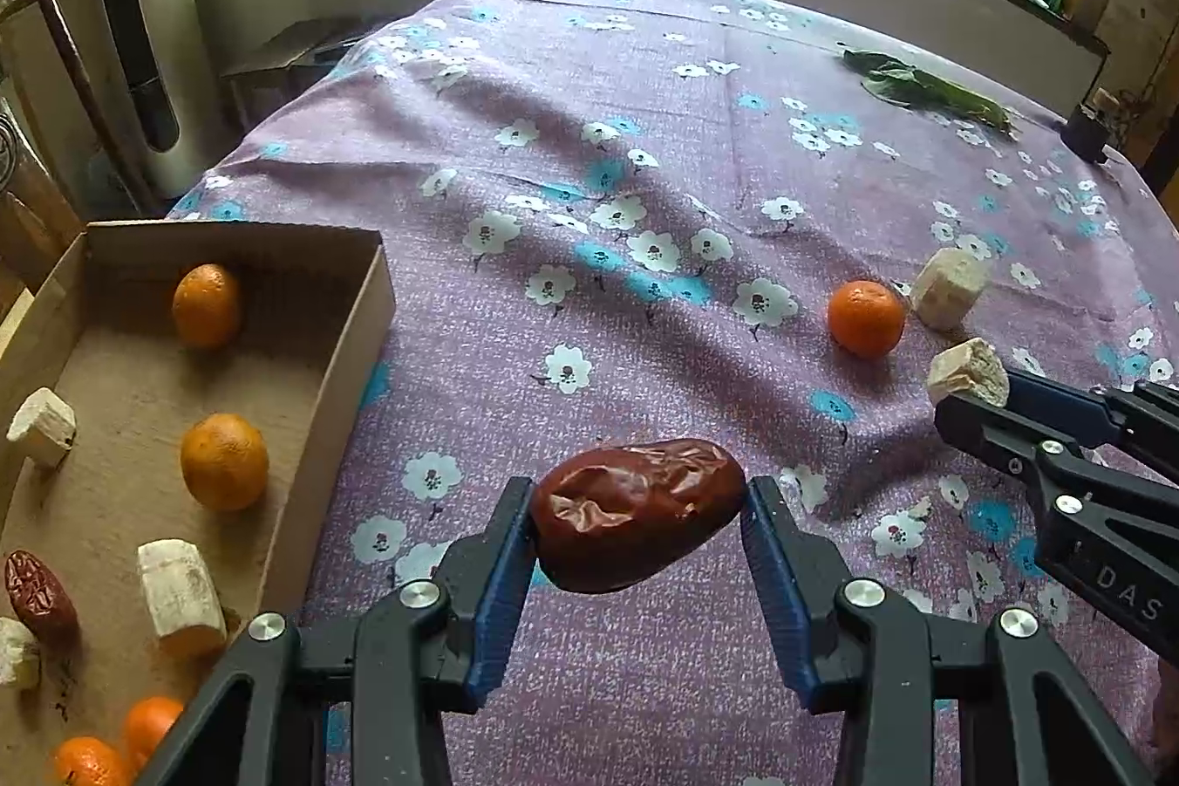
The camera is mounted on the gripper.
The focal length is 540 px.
<question>What width must the gripper clear to close on the wrinkled red date? No need to be exact.</question>
<answer>1 inch.</answer>
<question>how far between the cardboard box seen at x=344, y=364 and the wrinkled red date seen at x=637, y=513
No need to be exact.</question>
<answer>5 inches.</answer>
<question>Camera distance of the cardboard box?
(1) 6 inches
(2) 3 inches</question>
<answer>1</answer>
